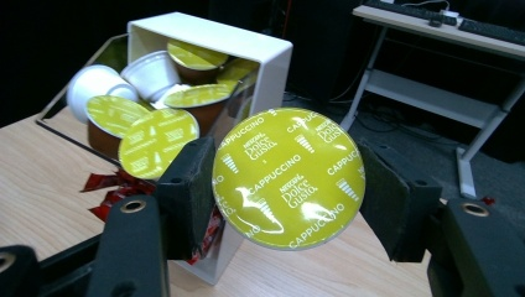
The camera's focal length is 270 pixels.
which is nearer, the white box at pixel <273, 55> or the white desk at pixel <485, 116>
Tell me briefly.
Looks like the white box.

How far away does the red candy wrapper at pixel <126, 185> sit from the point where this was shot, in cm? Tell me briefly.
Maybe 27 centimeters.

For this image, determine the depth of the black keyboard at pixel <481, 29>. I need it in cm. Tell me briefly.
About 115 centimeters from the camera.

